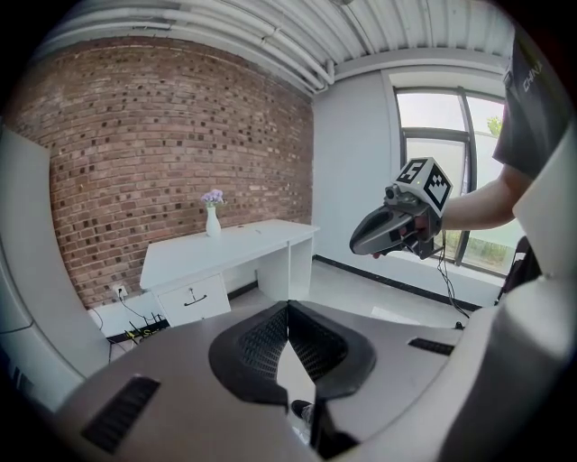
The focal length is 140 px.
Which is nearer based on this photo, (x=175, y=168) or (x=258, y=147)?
(x=175, y=168)

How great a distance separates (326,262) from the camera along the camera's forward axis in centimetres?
209.9

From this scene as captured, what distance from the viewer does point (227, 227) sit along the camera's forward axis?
47.92 inches

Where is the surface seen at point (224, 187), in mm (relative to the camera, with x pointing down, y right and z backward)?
(-376, -587, -1129)

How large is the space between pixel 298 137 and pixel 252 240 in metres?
1.554

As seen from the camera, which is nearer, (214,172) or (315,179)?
(214,172)

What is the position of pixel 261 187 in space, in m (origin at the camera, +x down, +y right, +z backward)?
(-0.450, -0.305, -1.417)

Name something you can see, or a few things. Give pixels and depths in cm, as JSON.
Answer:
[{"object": "desk", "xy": [229, 247], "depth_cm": 77.8}]

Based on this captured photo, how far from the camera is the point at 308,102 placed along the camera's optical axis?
1.634m

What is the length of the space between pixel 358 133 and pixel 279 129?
1012 millimetres

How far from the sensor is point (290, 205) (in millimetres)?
1788

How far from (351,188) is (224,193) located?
152.5 cm

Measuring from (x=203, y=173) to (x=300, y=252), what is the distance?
3.714ft

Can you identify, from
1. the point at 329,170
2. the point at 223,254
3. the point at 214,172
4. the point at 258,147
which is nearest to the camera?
the point at 223,254

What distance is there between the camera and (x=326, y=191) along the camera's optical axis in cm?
193.9

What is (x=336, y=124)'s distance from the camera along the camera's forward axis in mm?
1602

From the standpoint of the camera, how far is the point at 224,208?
3.828ft

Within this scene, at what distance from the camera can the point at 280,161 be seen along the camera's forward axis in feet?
4.998
